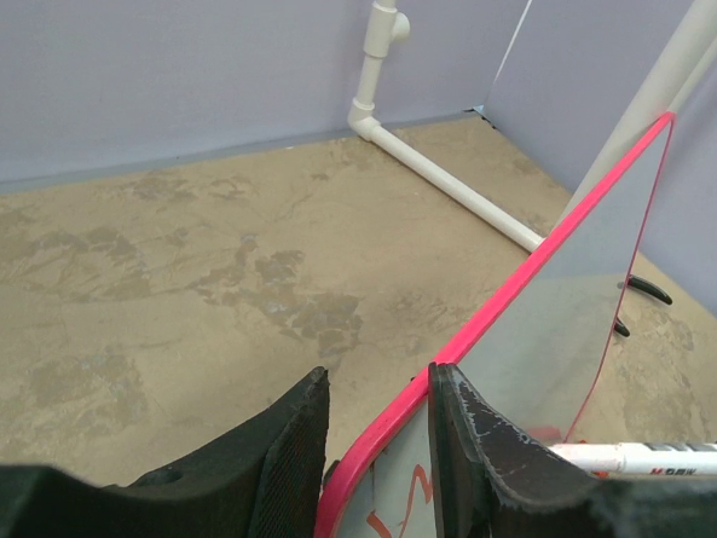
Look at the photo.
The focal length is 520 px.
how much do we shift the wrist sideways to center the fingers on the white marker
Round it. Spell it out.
ten centimetres to the right
